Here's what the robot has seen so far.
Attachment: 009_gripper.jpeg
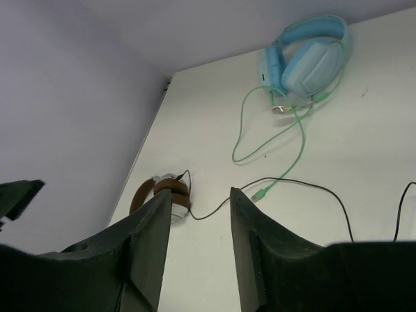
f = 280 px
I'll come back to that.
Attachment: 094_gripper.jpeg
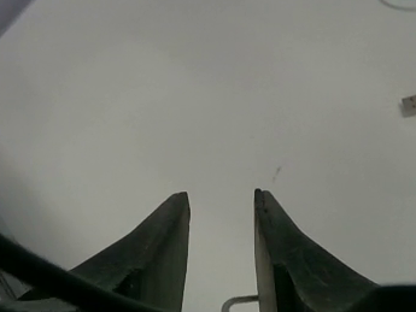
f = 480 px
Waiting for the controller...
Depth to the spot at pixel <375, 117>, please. About 33.2 cm
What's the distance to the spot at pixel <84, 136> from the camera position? About 45.4 cm
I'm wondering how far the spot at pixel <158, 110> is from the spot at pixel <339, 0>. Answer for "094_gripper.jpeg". About 18.2 cm
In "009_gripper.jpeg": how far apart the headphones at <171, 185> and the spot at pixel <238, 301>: About 27.6 cm
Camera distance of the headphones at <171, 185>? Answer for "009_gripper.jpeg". About 62.4 cm
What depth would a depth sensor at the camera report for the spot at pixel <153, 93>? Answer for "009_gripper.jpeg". About 101.2 cm
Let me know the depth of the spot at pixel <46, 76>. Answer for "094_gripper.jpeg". About 51.9 cm
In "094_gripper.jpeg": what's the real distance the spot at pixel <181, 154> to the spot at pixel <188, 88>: About 6.5 cm
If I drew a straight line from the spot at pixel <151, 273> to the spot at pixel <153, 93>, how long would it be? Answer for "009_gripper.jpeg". About 97.2 cm
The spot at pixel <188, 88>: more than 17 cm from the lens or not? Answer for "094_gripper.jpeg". Yes
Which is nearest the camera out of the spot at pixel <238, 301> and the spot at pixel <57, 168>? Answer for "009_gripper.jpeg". The spot at pixel <238, 301>
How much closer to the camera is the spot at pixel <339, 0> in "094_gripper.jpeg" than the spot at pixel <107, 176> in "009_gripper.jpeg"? 50.2 cm
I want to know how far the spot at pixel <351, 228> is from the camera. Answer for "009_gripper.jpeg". About 40.7 cm
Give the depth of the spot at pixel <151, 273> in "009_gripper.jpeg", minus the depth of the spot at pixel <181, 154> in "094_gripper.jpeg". -29.9 cm
